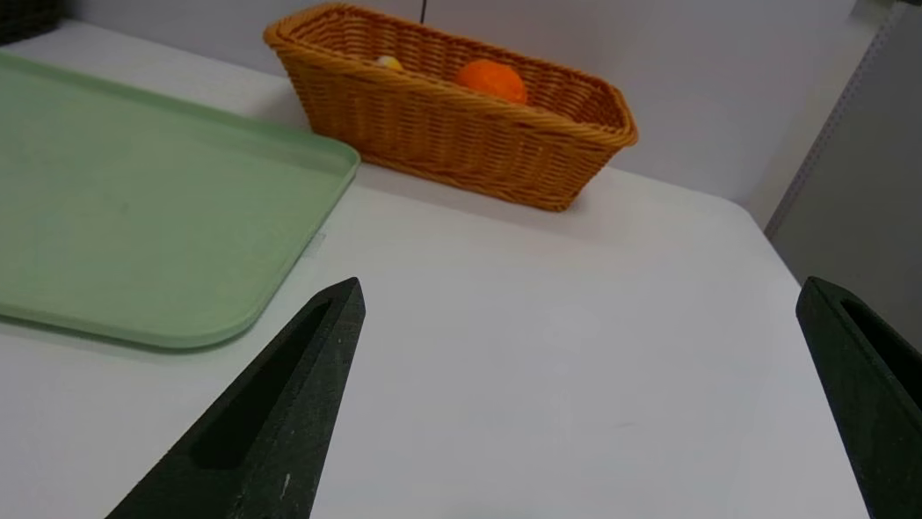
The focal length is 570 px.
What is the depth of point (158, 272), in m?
0.29
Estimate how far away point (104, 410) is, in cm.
22.5
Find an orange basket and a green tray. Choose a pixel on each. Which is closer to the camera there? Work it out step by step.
Orange basket: at (429, 128), depth ≈ 44.3 cm
Green tray: at (148, 201), depth ≈ 34.2 cm
Depths: 34.2 < 44.3
Answer: green tray
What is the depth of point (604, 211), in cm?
52.9
